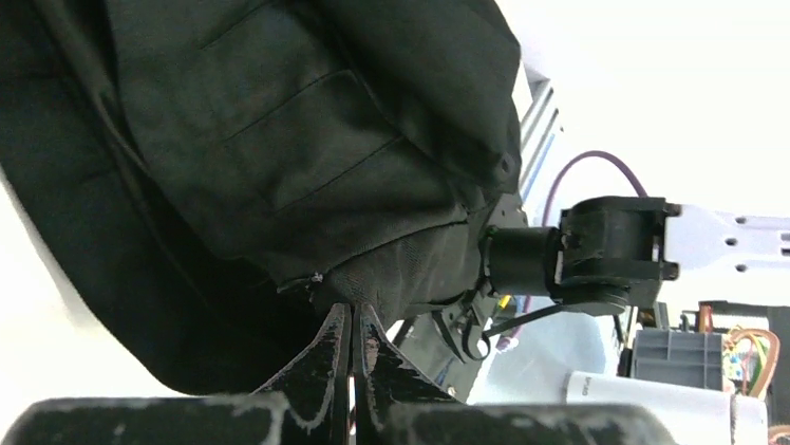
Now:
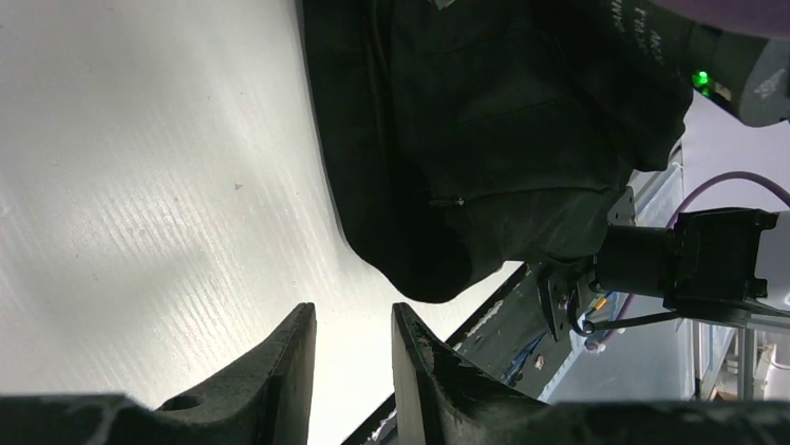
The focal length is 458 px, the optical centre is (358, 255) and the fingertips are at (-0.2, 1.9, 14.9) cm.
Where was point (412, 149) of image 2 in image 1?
[231, 251]
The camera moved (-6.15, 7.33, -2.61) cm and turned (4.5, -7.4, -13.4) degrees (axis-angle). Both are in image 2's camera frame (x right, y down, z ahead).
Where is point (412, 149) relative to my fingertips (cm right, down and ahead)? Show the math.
Match in image 1: (231, 251)
Lens distortion: small
Without the rotation = (231, 251) rotated by (-4.5, 7.4, 13.4) degrees = (292, 265)
Disparity in x = 292 − 412 = -120 px
Pixels from centre = 292 − 358 = -66 px
Depth = (focal length × move right − pixels from centre × move ahead) / disparity = (458 × (-6.15) − (-66) × (-2.61)) / (-120) = (-2816.7 − 172.26) / (-120) = -2988.96 / (-120) = 24.9 cm
Right of the camera = (x − centre x) × depth / focal length = (412 − 358) × 24.9 / 458 = 2.9 cm
Down from the camera = (y − centre y) × depth / focal length = (149 − 255) × 24.9 / 458 = -5.8 cm
Offset = (right, down, depth) − fingertips = (2.9, -5.8, 24.9) − (-0.2, 1.9, 14.9) = (3.1, -7.7, 10.0) cm
Between the fingers? no
